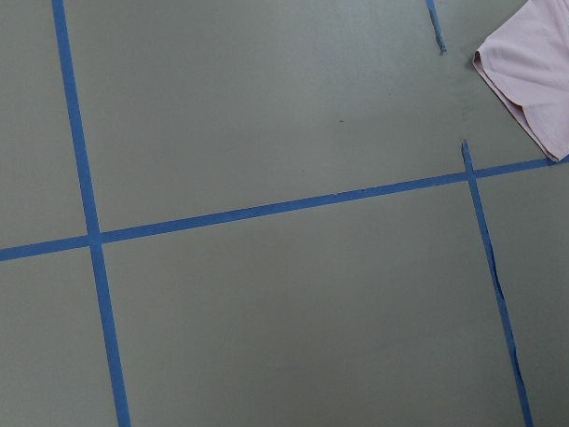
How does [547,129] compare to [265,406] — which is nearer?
[265,406]

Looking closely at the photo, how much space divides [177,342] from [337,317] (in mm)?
156

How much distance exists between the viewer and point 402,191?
0.468m

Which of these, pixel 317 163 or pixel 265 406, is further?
pixel 317 163

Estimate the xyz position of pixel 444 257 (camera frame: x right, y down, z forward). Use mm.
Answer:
(174, 48, 470)

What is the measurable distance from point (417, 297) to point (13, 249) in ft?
1.266

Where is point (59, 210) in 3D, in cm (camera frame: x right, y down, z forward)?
(-19.8, -0.3, 38.1)

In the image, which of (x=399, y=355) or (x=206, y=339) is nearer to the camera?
(x=206, y=339)

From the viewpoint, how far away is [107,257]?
386 millimetres

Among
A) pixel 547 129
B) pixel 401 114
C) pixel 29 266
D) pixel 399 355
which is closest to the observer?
pixel 29 266

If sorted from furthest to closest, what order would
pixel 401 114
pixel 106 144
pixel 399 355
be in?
pixel 401 114, pixel 399 355, pixel 106 144

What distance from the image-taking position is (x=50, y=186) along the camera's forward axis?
1.255ft

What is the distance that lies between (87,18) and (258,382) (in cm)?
37.9

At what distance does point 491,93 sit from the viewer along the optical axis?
0.516 m

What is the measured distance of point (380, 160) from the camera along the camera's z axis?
1.531 ft

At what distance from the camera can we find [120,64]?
0.412 meters

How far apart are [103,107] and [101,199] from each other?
8.6cm

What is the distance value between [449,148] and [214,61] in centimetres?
27.4

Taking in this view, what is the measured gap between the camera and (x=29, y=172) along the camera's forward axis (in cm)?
37.9

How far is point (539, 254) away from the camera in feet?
1.646

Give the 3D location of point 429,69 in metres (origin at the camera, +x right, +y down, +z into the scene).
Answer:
(0.167, -0.165, 0.498)

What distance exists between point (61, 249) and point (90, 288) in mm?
42

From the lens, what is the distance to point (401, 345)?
0.444m
